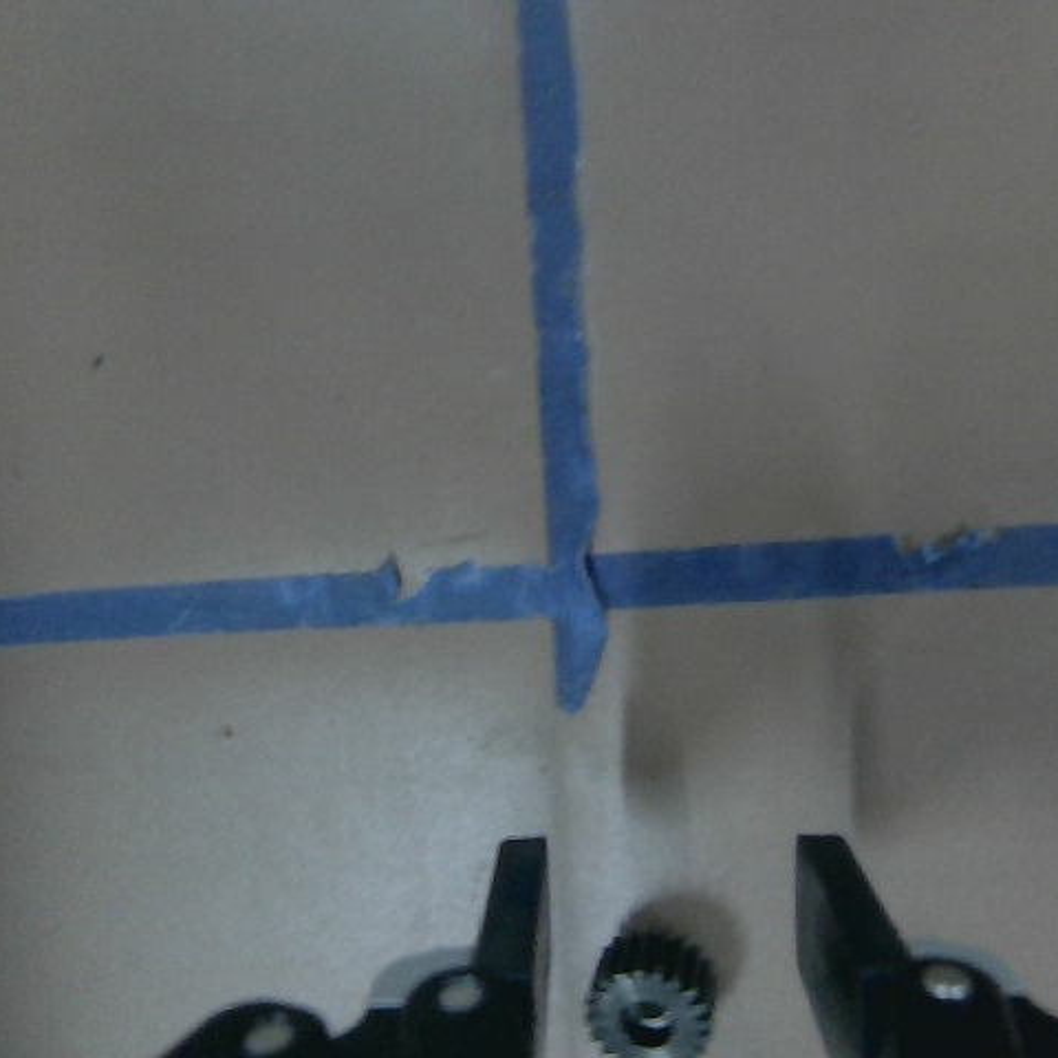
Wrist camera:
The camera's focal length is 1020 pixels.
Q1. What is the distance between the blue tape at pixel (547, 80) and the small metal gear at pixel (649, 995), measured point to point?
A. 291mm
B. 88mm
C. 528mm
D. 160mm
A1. D. 160mm

